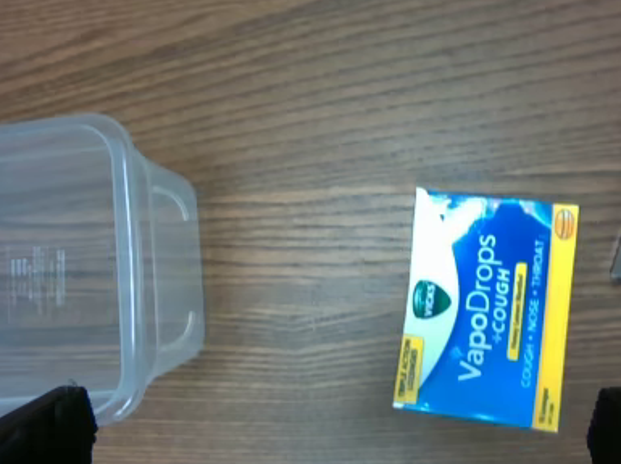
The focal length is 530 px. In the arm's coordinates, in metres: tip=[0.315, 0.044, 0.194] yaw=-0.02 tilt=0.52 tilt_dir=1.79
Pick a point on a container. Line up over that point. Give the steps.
Container: at (10, 232)
Spot straight below the gripper: (384, 315)
Gap right in the image ≈ -0.242 m
Gap up in the image ≈ 0.048 m
Image right, in the arm's axes = (cos(yaw), sin(yaw)) = (cos(-0.02), sin(-0.02)) = (1.000, -0.020)
Image up, in the arm's axes = (-sin(yaw), cos(yaw)) = (0.020, 1.000)
Move = gap right × image right + gap up × image up = -0.242 × (1.000, -0.020) + 0.048 × (0.020, 1.000) = (-0.241, 0.053) m
New position = tip + move = (0.315, 0.044) + (-0.241, 0.053) = (0.074, 0.097) m
Length of the move = √((-0.241)² + 0.053²) = 0.247 m
Lined up before the move (within 0.02 m)? 0.247 ≥ 0.02, so no
